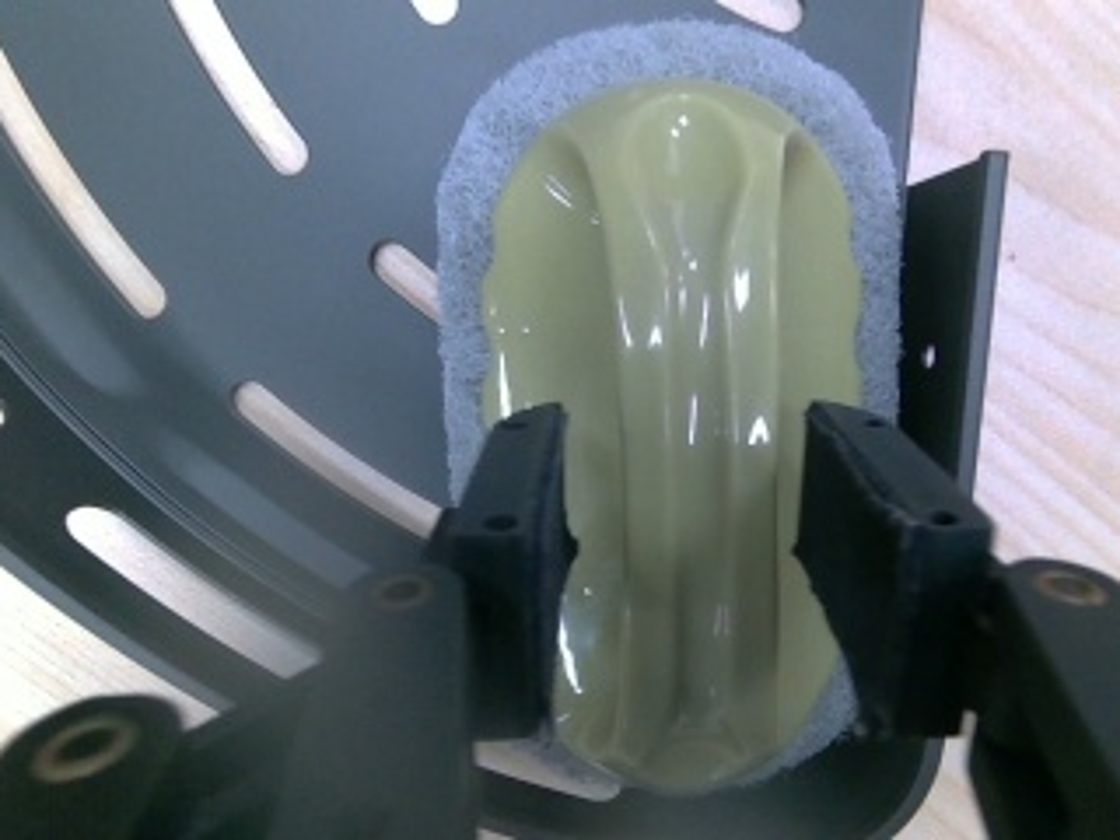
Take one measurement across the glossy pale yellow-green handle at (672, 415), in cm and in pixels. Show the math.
Actual size ≈ 10.1 cm
Opposite edges: (672, 82), (672, 789)
Apparent size = 789 - 82 = 707 px
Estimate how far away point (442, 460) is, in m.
0.156
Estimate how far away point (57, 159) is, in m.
0.145
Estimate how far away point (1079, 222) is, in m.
0.151
